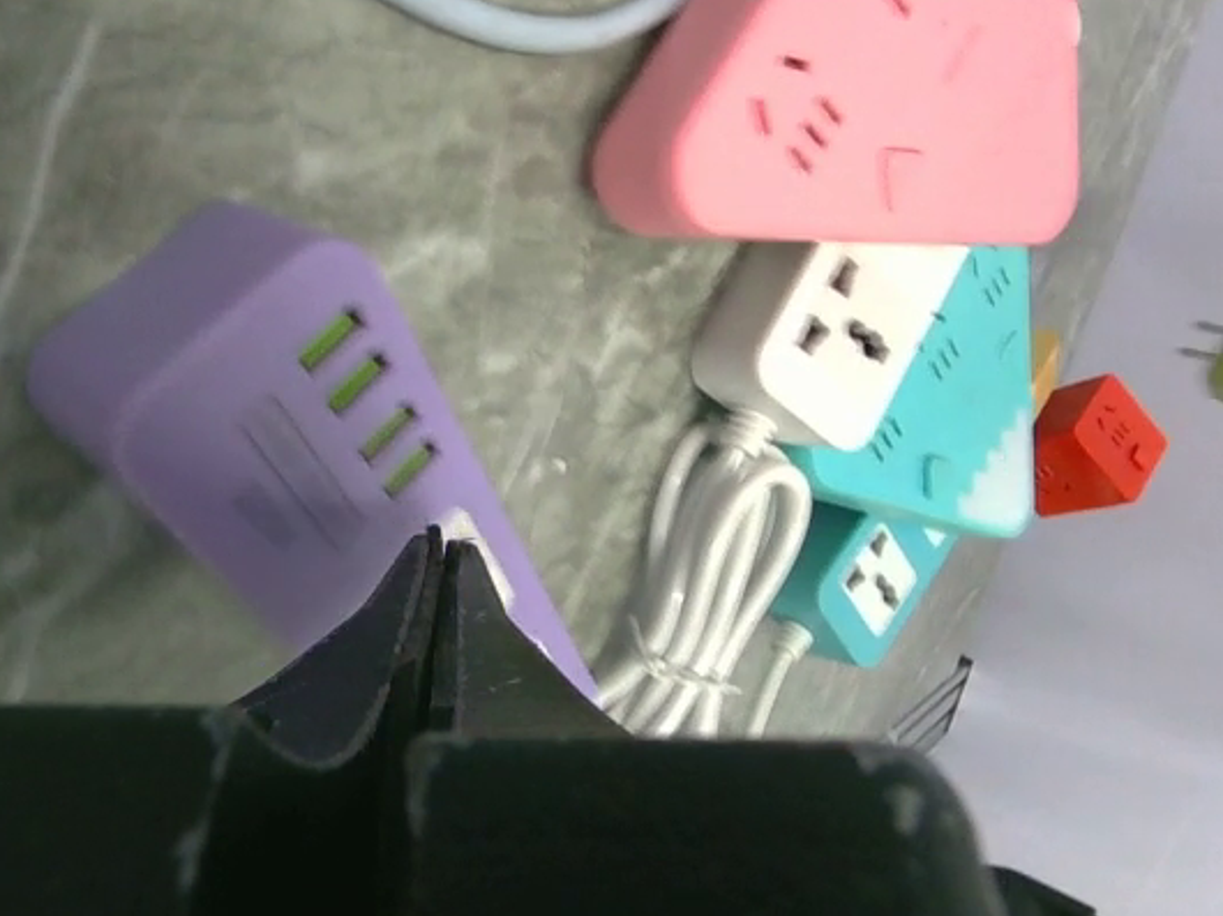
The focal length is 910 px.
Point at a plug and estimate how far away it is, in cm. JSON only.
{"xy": [813, 331], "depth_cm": 25.2}
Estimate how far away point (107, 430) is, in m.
0.118
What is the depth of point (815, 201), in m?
0.196
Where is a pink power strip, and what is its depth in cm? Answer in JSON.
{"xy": [864, 74], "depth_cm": 19.4}
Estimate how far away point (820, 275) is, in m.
0.245
